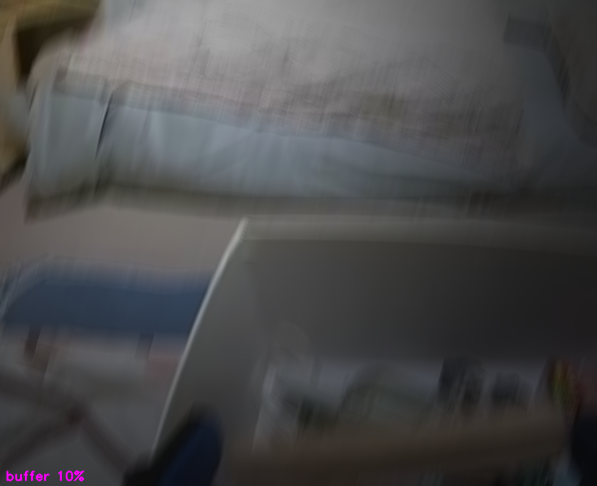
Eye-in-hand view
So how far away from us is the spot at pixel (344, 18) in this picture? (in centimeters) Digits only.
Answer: 61.1
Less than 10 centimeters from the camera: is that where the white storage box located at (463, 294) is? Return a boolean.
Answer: False
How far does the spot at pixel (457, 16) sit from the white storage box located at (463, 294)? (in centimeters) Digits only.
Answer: 60.2
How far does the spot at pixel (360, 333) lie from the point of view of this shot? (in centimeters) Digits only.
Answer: 25.5
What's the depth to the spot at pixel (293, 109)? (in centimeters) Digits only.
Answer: 53.3
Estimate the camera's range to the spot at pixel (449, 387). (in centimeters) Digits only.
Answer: 23.4
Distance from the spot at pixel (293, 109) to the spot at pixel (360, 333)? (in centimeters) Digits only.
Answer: 36.5
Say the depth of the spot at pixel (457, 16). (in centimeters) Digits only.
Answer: 61.8
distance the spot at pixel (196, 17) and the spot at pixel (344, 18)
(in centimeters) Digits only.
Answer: 23.1
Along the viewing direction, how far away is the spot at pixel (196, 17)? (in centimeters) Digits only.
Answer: 55.1
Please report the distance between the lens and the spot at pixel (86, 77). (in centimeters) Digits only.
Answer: 50.0
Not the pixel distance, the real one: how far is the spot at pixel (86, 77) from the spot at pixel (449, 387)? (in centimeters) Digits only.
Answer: 57.5
